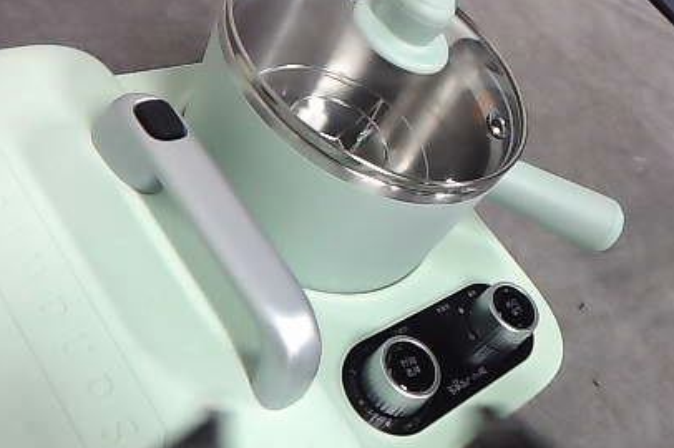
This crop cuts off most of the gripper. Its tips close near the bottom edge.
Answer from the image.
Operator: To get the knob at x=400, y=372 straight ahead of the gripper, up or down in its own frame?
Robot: down
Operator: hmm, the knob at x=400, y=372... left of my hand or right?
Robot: right
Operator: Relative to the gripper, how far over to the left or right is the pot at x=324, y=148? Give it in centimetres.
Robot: 1.2 centimetres left
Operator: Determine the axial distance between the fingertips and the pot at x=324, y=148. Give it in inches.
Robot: about 7.7 inches
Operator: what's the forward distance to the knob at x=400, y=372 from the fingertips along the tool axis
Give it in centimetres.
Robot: about 19.8 centimetres
